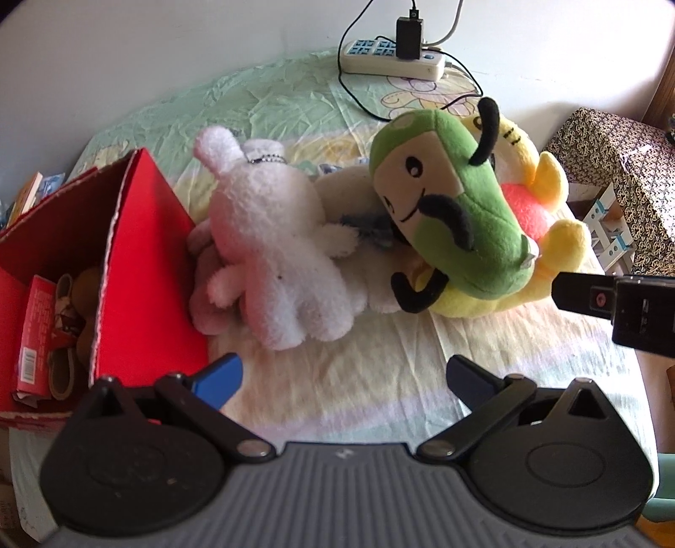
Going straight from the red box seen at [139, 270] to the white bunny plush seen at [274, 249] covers 9 cm.
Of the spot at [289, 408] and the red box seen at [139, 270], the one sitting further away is the spot at [289, 408].
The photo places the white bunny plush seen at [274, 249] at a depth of 18 cm.
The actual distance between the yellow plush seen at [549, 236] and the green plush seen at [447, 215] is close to 8 cm.
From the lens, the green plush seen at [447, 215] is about 14 cm away.
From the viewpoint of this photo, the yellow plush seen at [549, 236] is 16 cm away.
